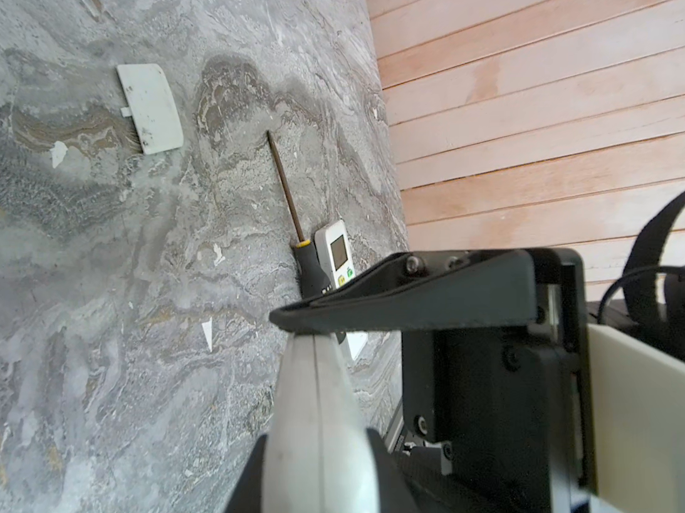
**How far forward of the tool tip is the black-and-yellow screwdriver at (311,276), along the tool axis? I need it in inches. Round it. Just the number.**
10

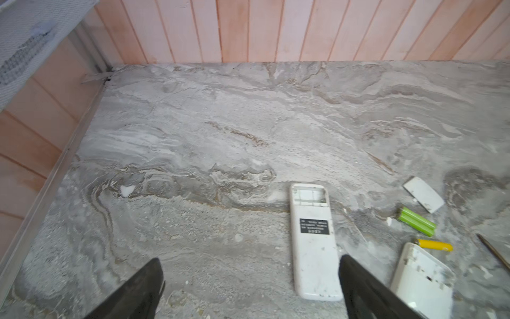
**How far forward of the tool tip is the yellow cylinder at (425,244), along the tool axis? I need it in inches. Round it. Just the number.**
4

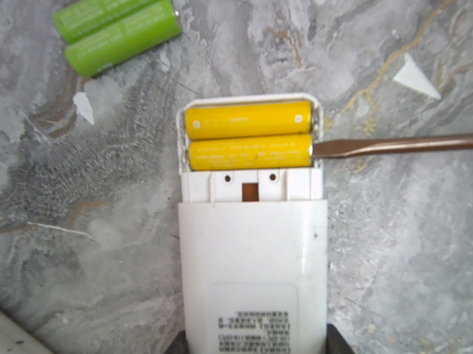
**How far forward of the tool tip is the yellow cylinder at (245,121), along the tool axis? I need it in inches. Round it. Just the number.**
1

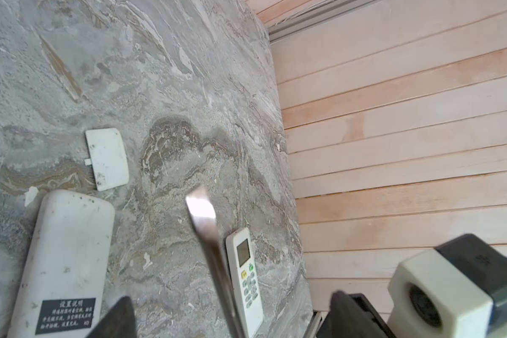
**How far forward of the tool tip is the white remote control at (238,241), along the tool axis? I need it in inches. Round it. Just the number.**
9

